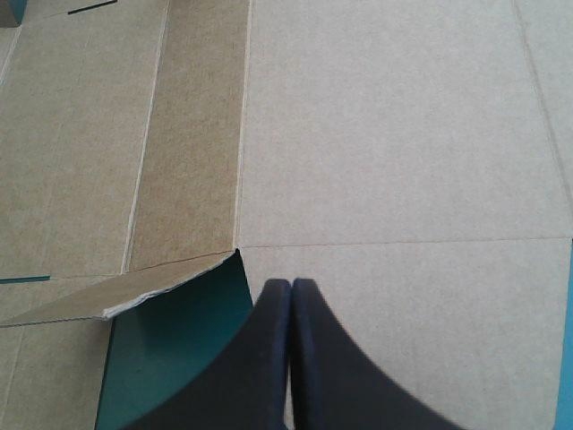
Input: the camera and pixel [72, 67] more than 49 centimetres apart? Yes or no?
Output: no
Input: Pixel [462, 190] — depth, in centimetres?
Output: 25.9 centimetres
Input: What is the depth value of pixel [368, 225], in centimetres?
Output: 25.7 centimetres
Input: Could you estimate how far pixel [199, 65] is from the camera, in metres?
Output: 0.346 metres
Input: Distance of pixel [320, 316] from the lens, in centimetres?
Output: 9.6 centimetres
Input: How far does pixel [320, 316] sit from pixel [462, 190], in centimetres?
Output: 19.1 centimetres
